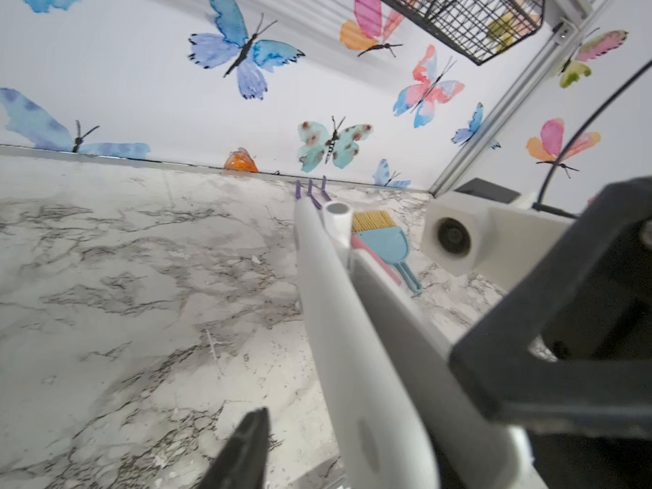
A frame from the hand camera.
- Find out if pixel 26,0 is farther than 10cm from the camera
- yes
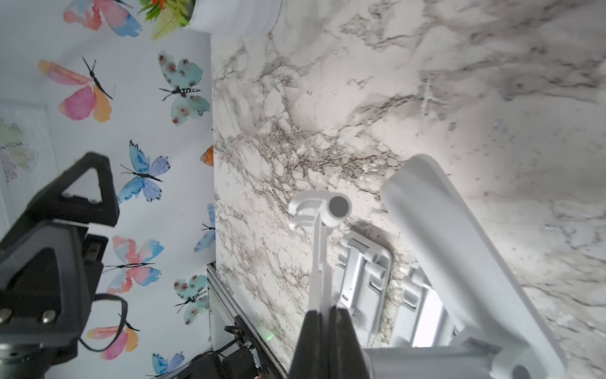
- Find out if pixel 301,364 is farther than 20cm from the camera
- no
